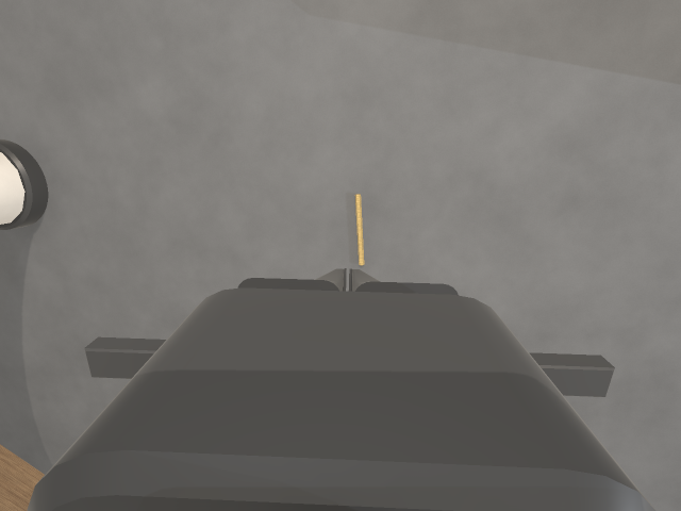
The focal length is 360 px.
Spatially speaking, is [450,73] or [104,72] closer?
[450,73]

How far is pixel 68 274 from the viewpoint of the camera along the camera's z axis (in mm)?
389

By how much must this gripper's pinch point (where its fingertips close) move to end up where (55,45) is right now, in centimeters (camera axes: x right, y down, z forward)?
(-26.4, -20.6, 19.4)

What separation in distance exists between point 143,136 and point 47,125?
0.331 ft

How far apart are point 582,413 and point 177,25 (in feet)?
1.709

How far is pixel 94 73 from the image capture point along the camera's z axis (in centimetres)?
32.9

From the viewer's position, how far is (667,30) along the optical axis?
0.263 m

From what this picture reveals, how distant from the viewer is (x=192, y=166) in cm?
33.9

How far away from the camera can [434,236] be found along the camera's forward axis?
0.325 m

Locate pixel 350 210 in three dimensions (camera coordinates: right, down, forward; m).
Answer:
(0.009, -0.042, 0.329)

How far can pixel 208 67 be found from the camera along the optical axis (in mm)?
314

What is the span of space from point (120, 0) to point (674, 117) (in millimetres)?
466

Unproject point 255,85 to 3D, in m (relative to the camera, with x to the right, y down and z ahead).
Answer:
(-0.074, -0.149, 0.313)

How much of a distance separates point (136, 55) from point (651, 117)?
435mm

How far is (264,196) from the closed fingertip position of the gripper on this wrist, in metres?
0.227

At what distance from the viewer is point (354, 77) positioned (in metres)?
0.300

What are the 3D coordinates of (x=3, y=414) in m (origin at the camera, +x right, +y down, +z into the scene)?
(-0.432, 0.204, 0.457)

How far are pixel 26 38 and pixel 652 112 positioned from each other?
1.786 ft

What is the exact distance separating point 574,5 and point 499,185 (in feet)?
0.455

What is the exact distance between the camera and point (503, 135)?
0.296 meters

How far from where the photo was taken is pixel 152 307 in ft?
1.265

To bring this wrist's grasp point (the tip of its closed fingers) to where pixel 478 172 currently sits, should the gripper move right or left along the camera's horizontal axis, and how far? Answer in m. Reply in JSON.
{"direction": "right", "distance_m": 0.116}

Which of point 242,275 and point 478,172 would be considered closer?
point 478,172
